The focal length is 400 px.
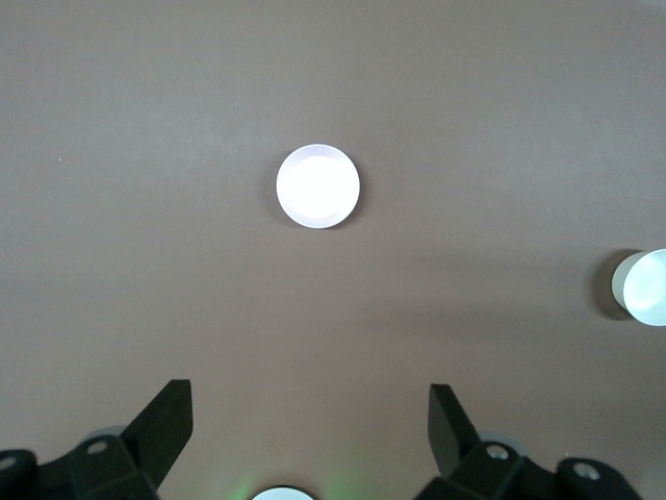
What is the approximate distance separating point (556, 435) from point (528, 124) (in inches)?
20.46

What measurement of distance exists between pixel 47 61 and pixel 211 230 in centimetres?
34.5

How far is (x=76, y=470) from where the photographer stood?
0.097 m

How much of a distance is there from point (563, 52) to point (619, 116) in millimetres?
131

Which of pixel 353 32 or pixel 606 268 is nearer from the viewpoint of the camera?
pixel 353 32

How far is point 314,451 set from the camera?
2.256 feet

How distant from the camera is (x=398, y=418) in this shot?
26.74 inches

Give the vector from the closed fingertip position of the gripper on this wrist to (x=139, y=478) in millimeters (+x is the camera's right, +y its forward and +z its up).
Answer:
(-32, -78, 14)

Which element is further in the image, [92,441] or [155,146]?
[155,146]

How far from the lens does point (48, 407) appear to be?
26.53 inches

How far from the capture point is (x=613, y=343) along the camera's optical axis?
0.662 meters

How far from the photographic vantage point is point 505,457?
4.00 inches

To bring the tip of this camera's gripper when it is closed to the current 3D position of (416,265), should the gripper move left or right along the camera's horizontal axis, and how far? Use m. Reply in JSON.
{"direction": "right", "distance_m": 0.139}

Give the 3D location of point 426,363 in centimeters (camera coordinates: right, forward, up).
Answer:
(14.8, 66.5, -17.9)

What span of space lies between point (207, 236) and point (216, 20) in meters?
0.322

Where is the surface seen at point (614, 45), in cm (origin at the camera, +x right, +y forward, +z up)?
(41.6, 59.8, 31.2)

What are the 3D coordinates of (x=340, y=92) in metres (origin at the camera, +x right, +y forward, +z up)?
(0.007, 0.607, 0.245)

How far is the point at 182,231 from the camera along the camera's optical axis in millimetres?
635

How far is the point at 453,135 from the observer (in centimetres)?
61.6

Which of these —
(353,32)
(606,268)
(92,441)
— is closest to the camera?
(92,441)

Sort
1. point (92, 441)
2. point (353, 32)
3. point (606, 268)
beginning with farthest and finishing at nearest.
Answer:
point (606, 268) > point (353, 32) > point (92, 441)

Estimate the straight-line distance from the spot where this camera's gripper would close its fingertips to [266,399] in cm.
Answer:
55.1

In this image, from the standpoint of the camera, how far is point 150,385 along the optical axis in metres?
0.669

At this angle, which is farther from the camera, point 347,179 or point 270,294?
point 270,294

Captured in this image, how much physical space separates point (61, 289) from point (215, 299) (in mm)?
250

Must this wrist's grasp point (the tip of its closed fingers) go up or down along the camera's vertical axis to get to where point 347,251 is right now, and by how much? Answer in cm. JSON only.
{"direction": "up", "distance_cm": 6.7}

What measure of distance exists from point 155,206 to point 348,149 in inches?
12.34
